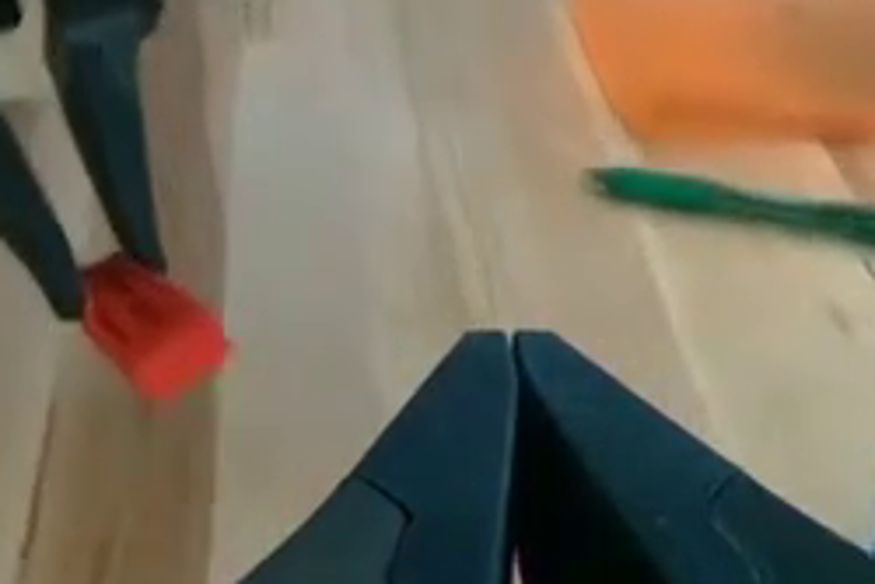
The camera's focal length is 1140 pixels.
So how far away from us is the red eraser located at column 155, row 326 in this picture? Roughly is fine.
approx. 22 cm
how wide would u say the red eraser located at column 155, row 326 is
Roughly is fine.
approx. 2 cm
